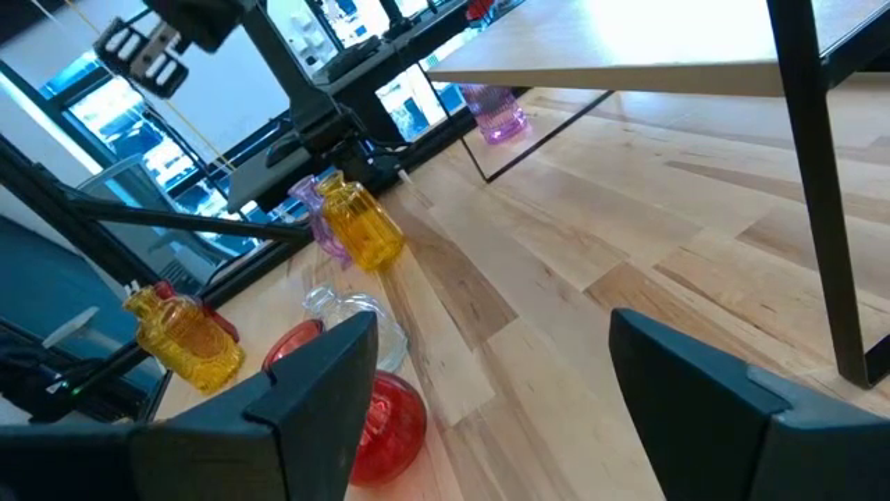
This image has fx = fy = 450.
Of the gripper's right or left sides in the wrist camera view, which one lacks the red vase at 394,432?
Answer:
right
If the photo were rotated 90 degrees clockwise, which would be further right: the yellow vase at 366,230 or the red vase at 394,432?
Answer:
the yellow vase
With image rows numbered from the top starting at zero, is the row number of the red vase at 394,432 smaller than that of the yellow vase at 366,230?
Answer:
no
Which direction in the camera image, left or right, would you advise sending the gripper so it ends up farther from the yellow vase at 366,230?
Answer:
right
